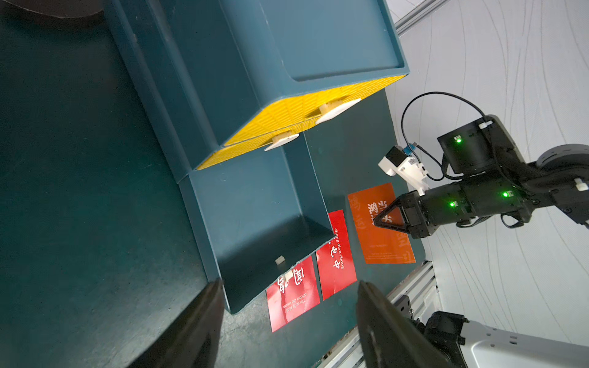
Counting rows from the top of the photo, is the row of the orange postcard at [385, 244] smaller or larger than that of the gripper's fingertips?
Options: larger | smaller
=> smaller
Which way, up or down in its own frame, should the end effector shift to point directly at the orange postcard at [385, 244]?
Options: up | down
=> down
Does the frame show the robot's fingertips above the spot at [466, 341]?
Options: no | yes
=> yes
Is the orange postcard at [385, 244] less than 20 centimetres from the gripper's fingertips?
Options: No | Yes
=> No
